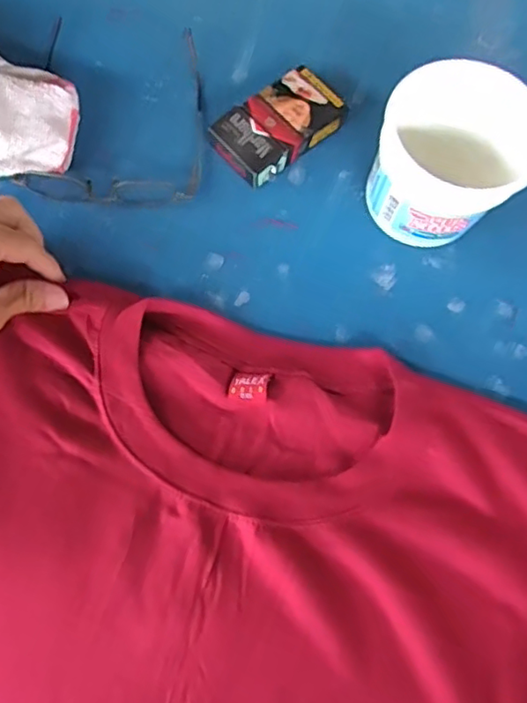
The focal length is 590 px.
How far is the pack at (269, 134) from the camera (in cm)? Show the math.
Edges: (226, 162), (328, 86)
Actual size ≈ 9.2 cm
Size in pixels = √((328 − 226)² + (162 − 86)²) = 127 px
Depth = focal length × actual size / size in pixels = 590 × 9.2 / 127 = 42.7 cm
